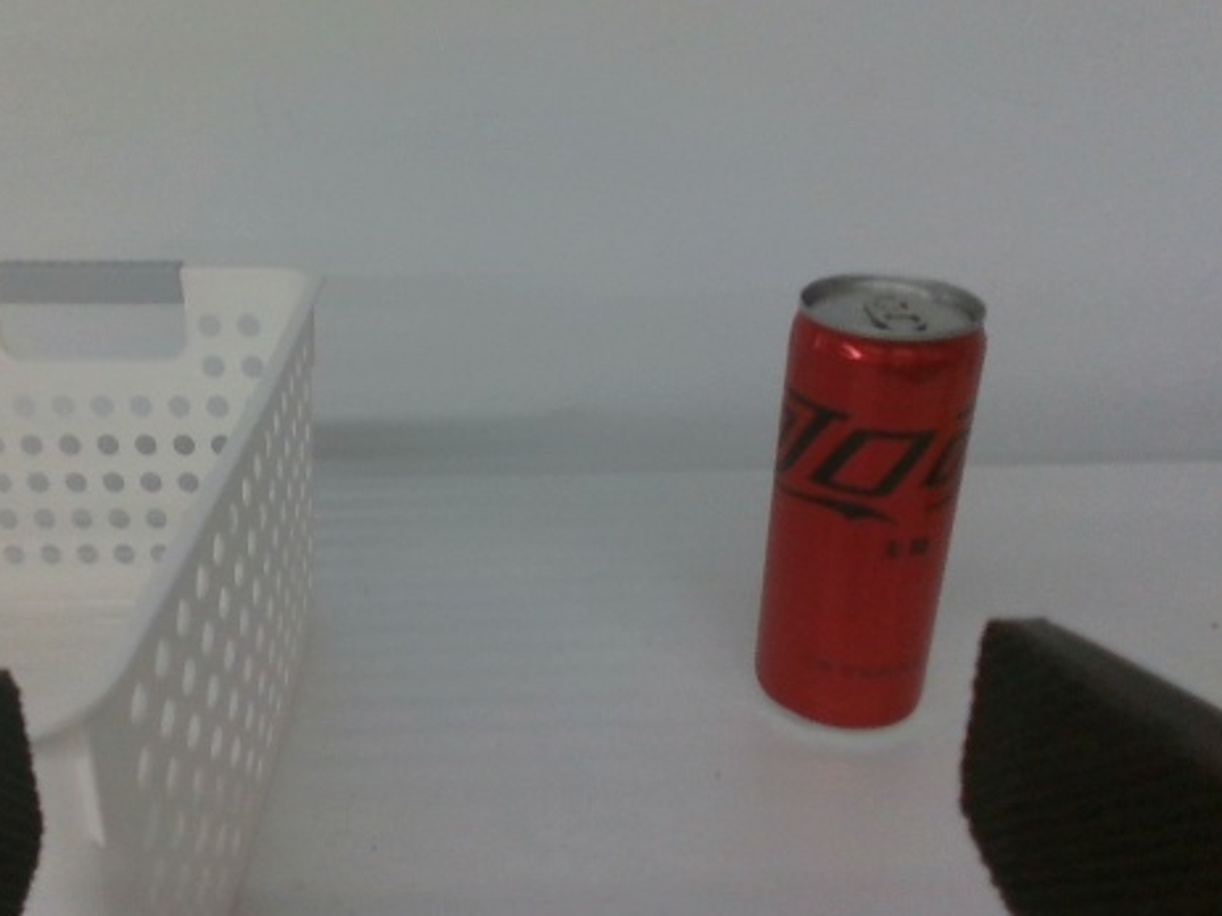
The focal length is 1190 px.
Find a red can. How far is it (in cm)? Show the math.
Location: (872, 508)
Edge pixels: (832, 727), (896, 275)
Span in pixels = √((896 − 832)² + (727 − 275)²) = 457 px
True span ≈ 14.8 cm
Depth = focal length × true span / span in pixels = 1190 × 14.8 / 457 = 38.5 cm
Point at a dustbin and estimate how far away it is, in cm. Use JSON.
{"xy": [1, 494], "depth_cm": 46.4}
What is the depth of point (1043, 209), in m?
0.577
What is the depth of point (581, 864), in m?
0.374
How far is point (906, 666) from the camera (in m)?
0.390
